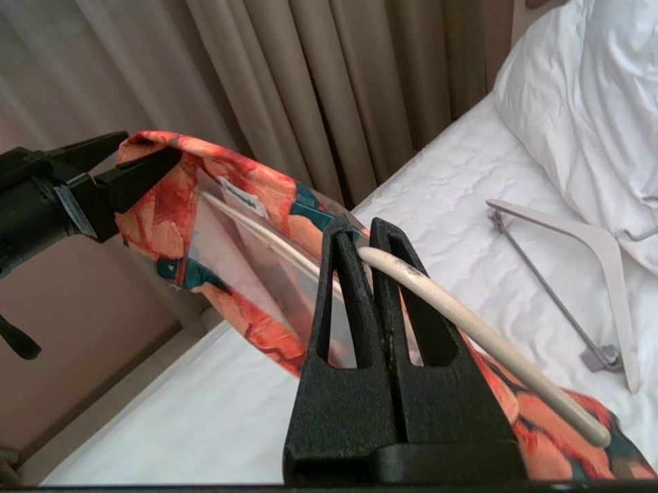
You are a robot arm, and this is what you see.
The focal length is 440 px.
Which is further off, the surface at (46, 29) or the surface at (212, 119)?
Answer:
the surface at (212, 119)
Which is further off, the surface at (243, 409) or the surface at (292, 86)?
Answer:
the surface at (292, 86)
Which is further off, the surface at (425, 38) or the surface at (20, 44)?
Answer:
the surface at (425, 38)
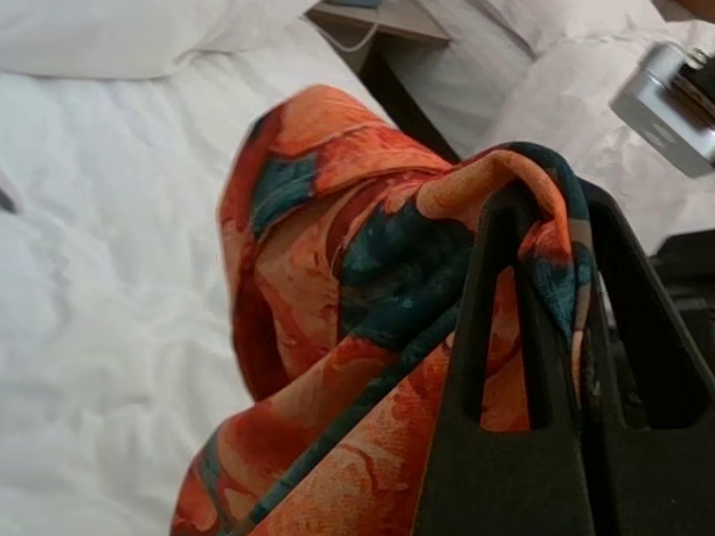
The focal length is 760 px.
Which is further off, the surface at (112, 188) or the surface at (217, 343)?
Answer:
the surface at (112, 188)
Which is further off, the surface at (118, 332) or the surface at (535, 68)?
Answer:
the surface at (535, 68)
Which is further off, the surface at (467, 123) or the surface at (659, 188)?
Answer:
the surface at (467, 123)
